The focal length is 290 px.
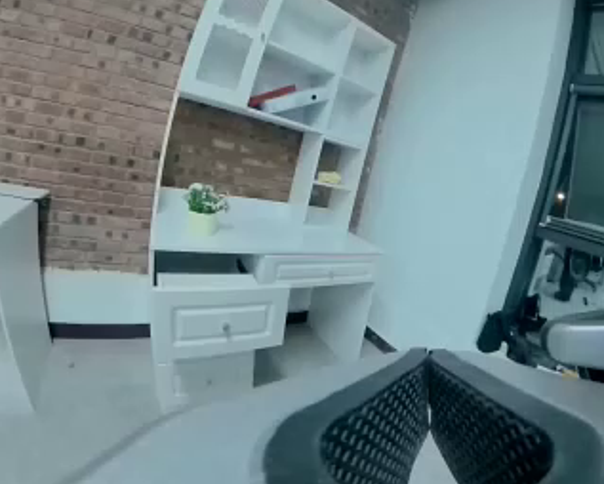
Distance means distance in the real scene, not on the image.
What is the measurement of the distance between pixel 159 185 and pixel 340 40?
3.774ft

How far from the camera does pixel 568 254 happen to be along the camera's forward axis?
1120mm

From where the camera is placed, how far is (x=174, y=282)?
108.7 centimetres

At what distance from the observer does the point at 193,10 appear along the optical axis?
1.27m

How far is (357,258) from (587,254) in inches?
49.78

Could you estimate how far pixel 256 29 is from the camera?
1142 mm

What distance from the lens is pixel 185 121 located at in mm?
1474

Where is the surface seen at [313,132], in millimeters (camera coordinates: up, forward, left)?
(574, 1505, -37)

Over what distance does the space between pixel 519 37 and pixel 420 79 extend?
27.48 inches

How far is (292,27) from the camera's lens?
1403 mm

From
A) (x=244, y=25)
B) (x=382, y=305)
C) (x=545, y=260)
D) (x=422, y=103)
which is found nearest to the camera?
(x=244, y=25)

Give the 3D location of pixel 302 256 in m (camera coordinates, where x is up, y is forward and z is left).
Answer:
(-0.058, 1.232, 0.001)

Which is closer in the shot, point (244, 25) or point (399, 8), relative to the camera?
point (244, 25)

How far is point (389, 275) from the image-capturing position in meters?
1.75

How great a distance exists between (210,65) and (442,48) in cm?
136.5

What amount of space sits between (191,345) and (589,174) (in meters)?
1.90

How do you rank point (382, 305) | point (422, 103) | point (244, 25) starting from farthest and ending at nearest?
1. point (382, 305)
2. point (422, 103)
3. point (244, 25)

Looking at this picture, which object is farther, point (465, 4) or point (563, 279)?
point (465, 4)

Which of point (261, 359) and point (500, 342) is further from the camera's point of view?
point (261, 359)

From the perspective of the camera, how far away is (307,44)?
146.4cm

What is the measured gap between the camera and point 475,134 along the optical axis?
1.24 meters

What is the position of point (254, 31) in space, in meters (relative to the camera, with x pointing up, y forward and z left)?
(0.894, 1.146, 0.276)

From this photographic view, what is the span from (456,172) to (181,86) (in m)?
1.35
